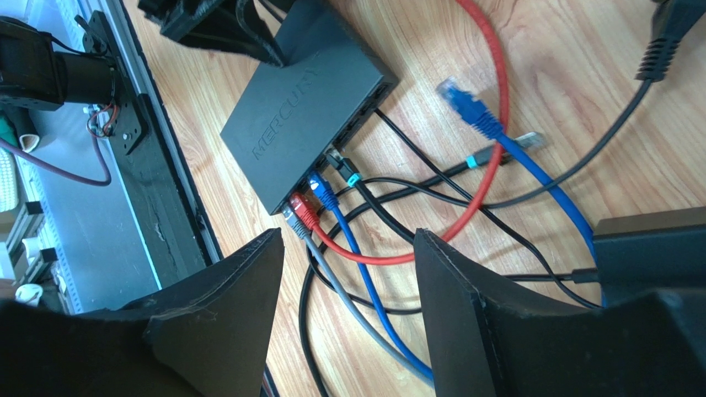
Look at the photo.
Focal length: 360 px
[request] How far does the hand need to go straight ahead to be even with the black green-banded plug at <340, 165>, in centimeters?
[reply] About 11.0cm along the axis.
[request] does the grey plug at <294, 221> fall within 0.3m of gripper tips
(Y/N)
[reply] Y
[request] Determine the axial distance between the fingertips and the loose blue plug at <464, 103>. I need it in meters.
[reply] 0.082m ahead.
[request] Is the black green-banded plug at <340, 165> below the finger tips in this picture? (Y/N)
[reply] N.
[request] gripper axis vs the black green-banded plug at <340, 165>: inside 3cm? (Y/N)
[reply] N
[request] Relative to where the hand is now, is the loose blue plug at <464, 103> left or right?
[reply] I'm going with right.
